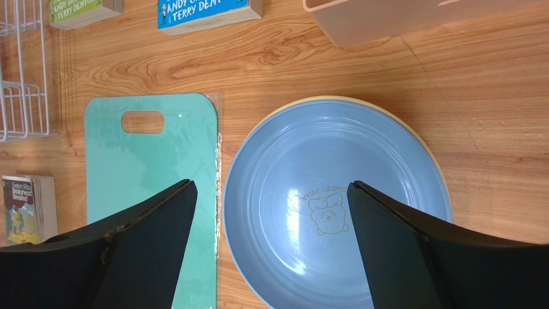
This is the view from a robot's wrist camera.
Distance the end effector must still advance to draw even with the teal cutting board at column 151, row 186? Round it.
12 centimetres.
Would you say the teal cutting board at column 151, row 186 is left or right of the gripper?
Left.
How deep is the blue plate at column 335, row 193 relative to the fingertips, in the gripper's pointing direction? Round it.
5 centimetres.
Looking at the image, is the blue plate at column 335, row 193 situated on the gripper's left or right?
Right.
